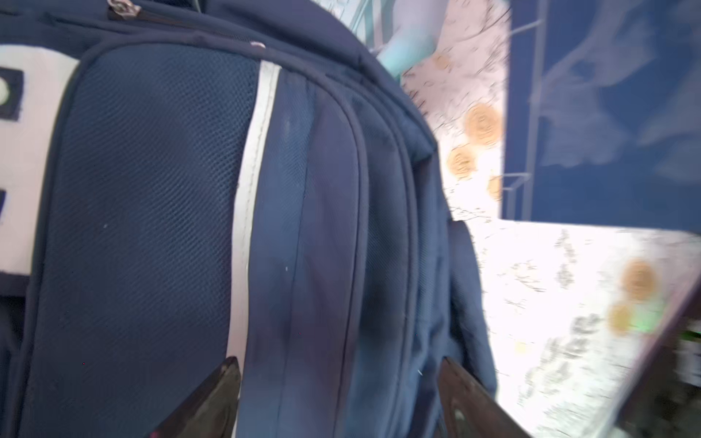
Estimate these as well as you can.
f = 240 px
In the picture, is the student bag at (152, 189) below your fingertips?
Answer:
no
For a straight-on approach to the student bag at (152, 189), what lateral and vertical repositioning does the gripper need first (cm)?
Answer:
8.9 left and 5.1 up
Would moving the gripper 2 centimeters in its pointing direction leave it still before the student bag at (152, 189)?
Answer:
yes
